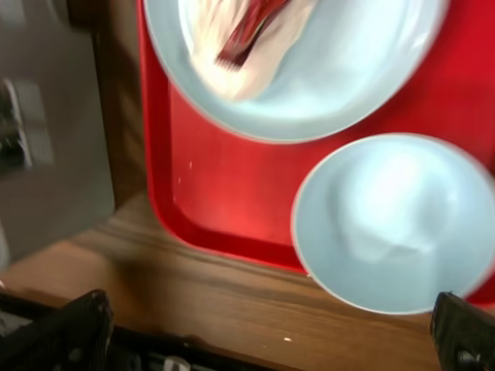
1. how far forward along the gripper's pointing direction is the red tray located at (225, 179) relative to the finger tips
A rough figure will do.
approx. 0.18 meters
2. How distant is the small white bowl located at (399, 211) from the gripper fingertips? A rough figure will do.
approx. 0.18 meters
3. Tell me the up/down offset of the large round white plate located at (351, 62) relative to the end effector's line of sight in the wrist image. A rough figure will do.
0.05 meters up
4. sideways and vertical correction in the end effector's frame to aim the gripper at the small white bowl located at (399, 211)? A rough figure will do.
0.09 meters right; 0.05 meters down
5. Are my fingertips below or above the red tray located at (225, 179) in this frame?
below
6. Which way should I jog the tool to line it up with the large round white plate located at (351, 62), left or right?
right
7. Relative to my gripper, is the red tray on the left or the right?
left
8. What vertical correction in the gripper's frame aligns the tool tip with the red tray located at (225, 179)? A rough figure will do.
0.04 meters down
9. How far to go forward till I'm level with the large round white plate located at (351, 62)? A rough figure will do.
approx. 0.16 meters
